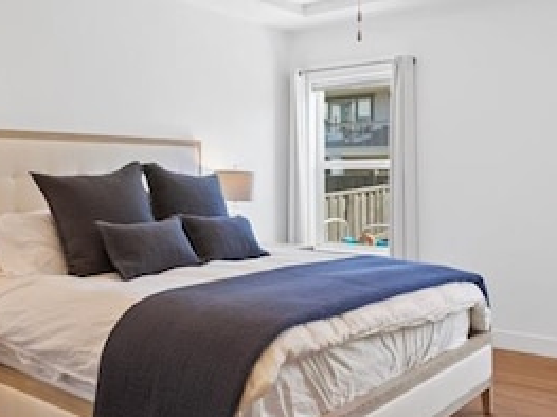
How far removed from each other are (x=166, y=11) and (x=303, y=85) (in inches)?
59.2

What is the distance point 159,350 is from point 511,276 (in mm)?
3285

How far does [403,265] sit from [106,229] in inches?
59.0

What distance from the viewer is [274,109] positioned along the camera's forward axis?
5573 millimetres

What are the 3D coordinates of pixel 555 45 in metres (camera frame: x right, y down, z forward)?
(1.87, -1.11, 4.38)

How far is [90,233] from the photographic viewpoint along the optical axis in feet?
10.4

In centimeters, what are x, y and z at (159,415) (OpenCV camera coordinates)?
(-38, 65, 201)

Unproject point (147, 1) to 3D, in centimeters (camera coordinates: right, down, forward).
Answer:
(-93, -147, 437)

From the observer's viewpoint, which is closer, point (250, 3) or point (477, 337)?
point (477, 337)

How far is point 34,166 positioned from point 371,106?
3.02m

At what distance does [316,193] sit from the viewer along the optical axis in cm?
575

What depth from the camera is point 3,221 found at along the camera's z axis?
3176 mm

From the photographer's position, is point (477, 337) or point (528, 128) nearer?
point (477, 337)

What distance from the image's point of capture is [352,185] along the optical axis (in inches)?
224

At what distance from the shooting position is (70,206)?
323 centimetres

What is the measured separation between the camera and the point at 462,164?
15.8 feet

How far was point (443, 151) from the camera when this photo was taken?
193 inches

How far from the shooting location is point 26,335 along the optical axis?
2.56 meters

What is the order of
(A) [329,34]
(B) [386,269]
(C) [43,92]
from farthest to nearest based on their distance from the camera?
1. (A) [329,34]
2. (C) [43,92]
3. (B) [386,269]

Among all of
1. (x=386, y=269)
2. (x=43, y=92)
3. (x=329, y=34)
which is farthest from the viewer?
(x=329, y=34)

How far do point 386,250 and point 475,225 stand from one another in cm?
87

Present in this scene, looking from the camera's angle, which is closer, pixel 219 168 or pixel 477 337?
pixel 477 337

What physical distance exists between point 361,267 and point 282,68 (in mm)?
2976
